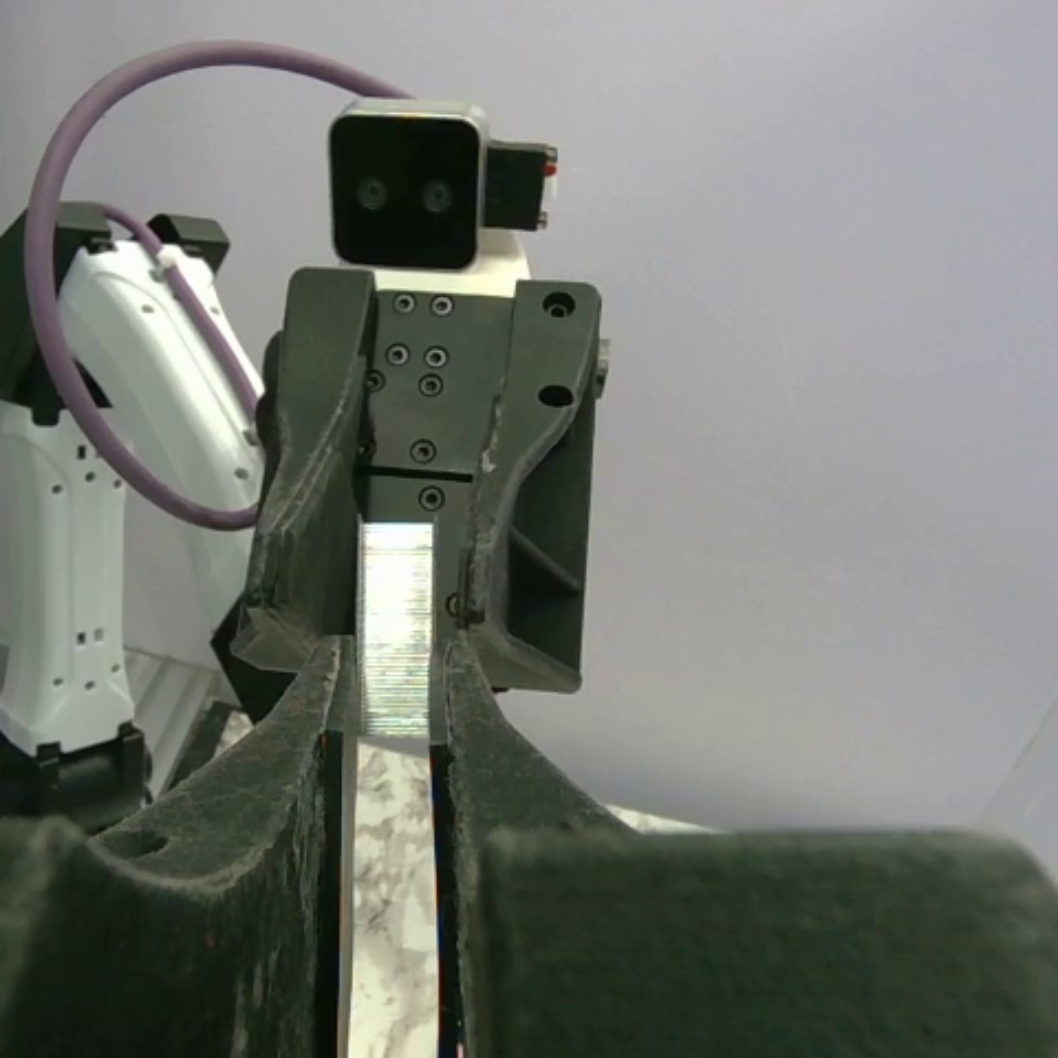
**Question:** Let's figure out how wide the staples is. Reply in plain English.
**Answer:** To grasp the staples, the gripper must open about 11 millimetres.

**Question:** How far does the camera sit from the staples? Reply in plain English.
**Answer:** In this image, the depth of the staples is roughly 143 millimetres.

